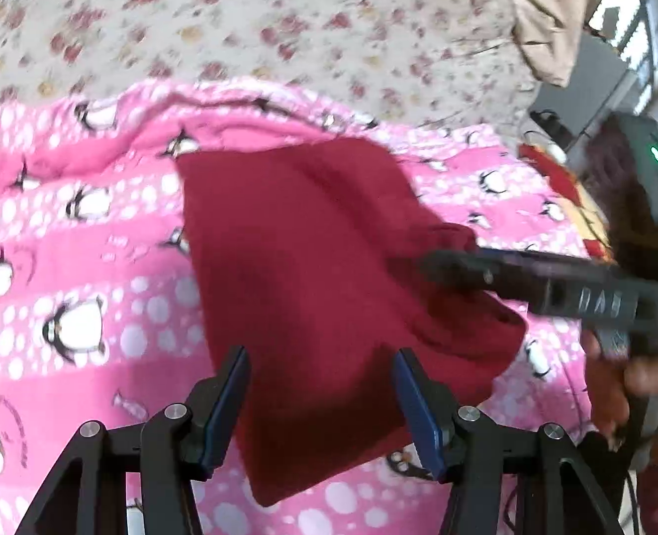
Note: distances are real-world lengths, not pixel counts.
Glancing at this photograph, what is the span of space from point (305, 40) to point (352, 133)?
145 mm

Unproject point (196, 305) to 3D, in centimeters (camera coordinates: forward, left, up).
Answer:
(19.4, 9.0, -2.5)

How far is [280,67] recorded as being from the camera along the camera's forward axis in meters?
0.318

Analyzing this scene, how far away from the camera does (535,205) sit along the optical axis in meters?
0.441

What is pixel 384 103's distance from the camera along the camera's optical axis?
0.411m

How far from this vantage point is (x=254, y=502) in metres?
0.126

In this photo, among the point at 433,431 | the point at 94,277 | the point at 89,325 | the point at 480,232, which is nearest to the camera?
the point at 433,431

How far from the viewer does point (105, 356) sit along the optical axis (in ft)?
0.483

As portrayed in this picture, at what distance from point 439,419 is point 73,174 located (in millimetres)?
365

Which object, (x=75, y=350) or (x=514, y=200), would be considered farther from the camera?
(x=514, y=200)

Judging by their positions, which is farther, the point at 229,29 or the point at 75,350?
the point at 229,29

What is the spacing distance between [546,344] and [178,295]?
1.233ft

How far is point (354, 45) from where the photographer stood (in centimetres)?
35.5

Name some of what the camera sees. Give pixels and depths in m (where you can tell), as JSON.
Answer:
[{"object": "dark red garment", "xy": [324, 253]}, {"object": "pink penguin blanket", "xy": [50, 253]}, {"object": "floral bedsheet", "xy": [274, 30], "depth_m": 0.292}]

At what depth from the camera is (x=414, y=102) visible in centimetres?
43.9

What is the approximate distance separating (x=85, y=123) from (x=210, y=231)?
207 mm

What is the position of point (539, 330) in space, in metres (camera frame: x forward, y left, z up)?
(0.292, -0.247, -0.070)

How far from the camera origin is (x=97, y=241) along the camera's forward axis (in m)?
0.204
